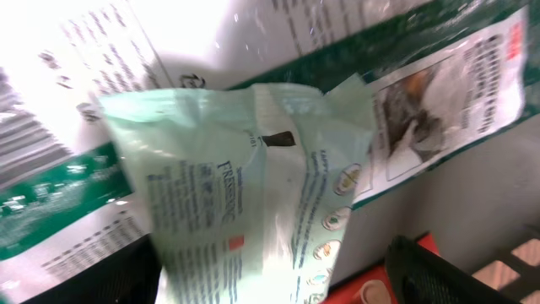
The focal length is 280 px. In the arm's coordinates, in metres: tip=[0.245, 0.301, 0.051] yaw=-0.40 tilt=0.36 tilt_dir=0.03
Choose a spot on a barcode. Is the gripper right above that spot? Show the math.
Barcode: pixel (32, 151)
Where the gripper would land: (249, 210)
Error right in the picture ~ -0.071 m
Error up in the picture ~ 0.035 m
Picture right, in the arm's axes = (cos(yaw), sin(yaw)) = (cos(-0.40), sin(-0.40)) = (0.921, -0.389)
Picture up, in the arm's axes = (-sin(yaw), cos(yaw)) = (0.389, 0.921)
Move = error right * picture right + error up * picture up = -0.071 * (0.921, -0.389) + 0.035 * (0.389, 0.921) = (-0.052, 0.060) m
Target = tip + move = (0.245, 0.301) + (-0.052, 0.060) = (0.193, 0.361) m
Distance to move = sqrt((-0.052)**2 + 0.060**2) = 0.079 m
Lined up (within 0.02 m)? 0.079 >= 0.02, so no
